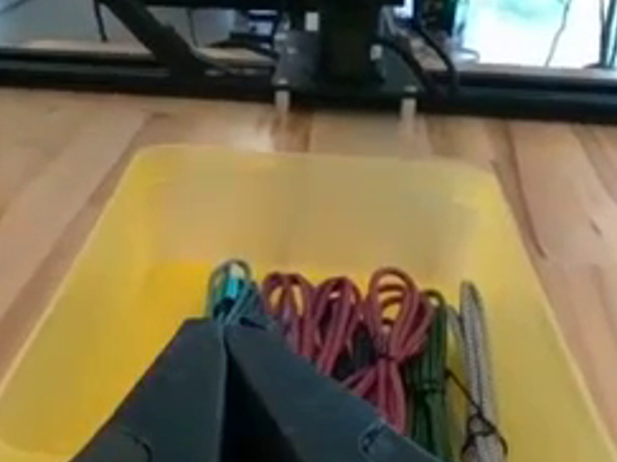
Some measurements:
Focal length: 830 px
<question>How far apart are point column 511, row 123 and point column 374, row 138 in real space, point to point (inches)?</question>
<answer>5.2 inches.</answer>
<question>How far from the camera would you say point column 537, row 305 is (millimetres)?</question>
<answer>347 millimetres.</answer>
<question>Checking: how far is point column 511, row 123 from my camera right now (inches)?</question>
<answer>29.0 inches.</answer>
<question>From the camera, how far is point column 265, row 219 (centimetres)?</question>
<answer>44.5 centimetres.</answer>
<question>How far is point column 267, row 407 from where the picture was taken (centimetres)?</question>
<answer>8.3 centimetres.</answer>
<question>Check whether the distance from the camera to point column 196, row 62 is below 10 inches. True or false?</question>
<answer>False.</answer>
